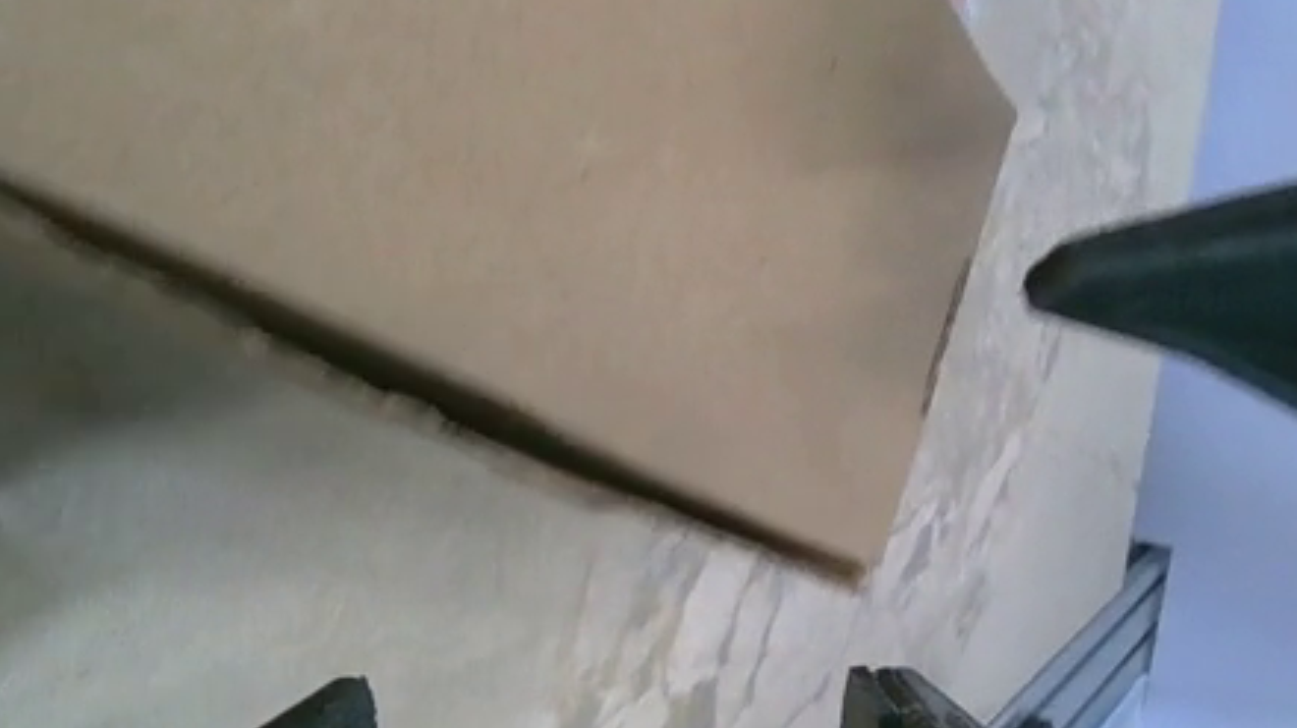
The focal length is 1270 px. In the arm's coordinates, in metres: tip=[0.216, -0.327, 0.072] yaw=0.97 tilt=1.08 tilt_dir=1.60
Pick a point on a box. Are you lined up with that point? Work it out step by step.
Box: pixel (470, 54)
Going straight down, the gripper lands at: (273, 578)
Error right in the image ≈ -0.015 m (measured parallel to the ground, though from here the point appears right of the landing spot)
Error up in the image ≈ 0.070 m
Image right, in the arm's axes = (cos(yaw), sin(yaw)) = (cos(0.97), sin(0.97)) = (0.565, 0.825)
Image up, in the arm's axes = (-sin(yaw), cos(yaw)) = (-0.825, 0.565)
Move = error right * image right + error up * image up = -0.015 * (0.565, 0.825) + 0.070 * (-0.825, 0.565) = (-0.066, 0.027) m
Target = tip + move = (0.216, -0.327) + (-0.066, 0.027) = (0.150, -0.300) m
Distance to move = sqrt((-0.066)^2 + 0.027^2) = 0.071 m
Lined up (within 0.02 m)? 0.071 >= 0.02, so no
